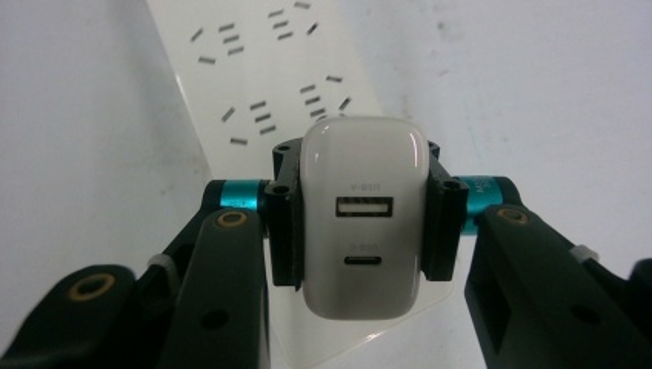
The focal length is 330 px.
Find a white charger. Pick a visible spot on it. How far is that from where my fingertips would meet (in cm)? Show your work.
Where the fingertips would meet: at (351, 210), depth: about 11.2 cm
White charger: at (365, 156), depth: about 9.2 cm
Ahead = object depth - fingertip depth = 9.2 - 11.2 = -2.0 cm
Right of the fingertips: about 0.2 cm
Down from the fingertips: about -1.6 cm
Distance = sqrt(ahead^2 + right^2 + down^2) = sqrt((-2.0)^2 + 0.2^2 + (-1.6)^2) = 2.6 cm
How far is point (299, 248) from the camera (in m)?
0.095
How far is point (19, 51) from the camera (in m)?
0.173
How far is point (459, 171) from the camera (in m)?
0.194
